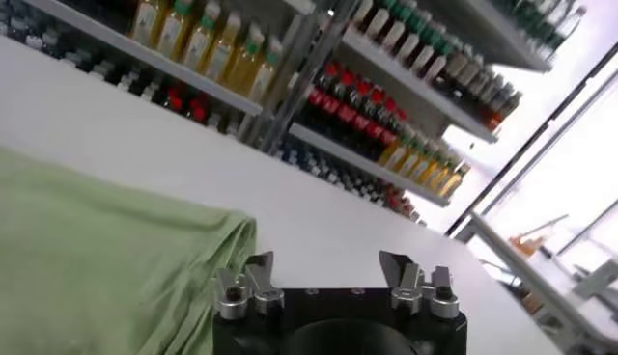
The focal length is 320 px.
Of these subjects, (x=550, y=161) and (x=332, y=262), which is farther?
(x=550, y=161)

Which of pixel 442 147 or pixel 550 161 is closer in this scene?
pixel 442 147

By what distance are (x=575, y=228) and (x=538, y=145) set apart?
124.4 centimetres

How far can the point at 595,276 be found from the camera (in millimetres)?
1128

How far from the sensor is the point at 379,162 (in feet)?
4.358

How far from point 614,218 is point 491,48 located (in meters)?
2.530

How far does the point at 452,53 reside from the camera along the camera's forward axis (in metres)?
1.172

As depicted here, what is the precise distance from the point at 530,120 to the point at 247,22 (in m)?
2.009

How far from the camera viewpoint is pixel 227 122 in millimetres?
1225

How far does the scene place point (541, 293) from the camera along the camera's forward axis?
1.034m

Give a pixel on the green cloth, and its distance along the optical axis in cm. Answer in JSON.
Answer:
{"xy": [98, 261], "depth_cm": 24.5}

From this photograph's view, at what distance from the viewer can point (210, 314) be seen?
0.262 meters

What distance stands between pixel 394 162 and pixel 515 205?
6.167 feet

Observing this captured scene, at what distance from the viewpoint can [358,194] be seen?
1358mm

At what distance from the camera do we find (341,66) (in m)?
1.317

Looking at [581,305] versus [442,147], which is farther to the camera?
[442,147]

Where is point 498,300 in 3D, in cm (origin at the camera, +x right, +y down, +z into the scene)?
(39.4, 24.4, 65.5)

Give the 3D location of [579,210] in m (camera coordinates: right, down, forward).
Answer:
(2.415, 0.250, 2.812)
